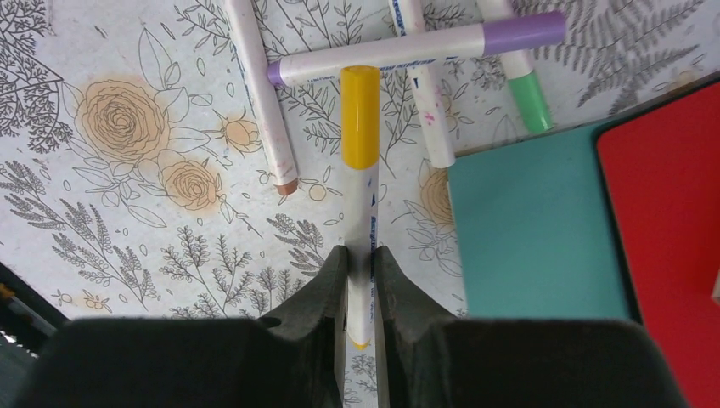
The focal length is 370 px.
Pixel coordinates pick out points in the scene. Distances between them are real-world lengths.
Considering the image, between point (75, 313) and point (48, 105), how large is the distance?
120 mm

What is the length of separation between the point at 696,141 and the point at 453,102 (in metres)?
0.129

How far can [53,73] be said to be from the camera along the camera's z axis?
0.163 meters

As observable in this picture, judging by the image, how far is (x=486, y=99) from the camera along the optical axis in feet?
0.596

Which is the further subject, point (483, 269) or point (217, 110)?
point (483, 269)

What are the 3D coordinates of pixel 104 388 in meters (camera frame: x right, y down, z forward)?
(-0.022, 0.015, 0.030)

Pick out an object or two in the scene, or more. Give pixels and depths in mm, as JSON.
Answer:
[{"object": "purple-capped white marker", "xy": [424, 47], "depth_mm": 149}, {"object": "brown-tipped marker", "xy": [263, 102], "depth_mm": 164}, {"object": "yellow-capped white marker", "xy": [360, 127], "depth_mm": 112}]

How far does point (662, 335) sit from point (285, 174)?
239 millimetres

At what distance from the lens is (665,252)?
0.668 ft

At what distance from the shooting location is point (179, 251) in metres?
0.202

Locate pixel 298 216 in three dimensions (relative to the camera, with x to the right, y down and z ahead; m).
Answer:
(-0.035, 0.004, 0.199)

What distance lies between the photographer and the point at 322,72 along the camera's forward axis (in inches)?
6.15

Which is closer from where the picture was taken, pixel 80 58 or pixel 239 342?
pixel 239 342

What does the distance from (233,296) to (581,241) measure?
20.6 cm

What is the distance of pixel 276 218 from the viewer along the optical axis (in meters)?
0.198

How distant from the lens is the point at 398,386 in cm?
5.6

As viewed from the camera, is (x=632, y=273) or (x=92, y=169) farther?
(x=632, y=273)

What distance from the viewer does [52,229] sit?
0.628ft
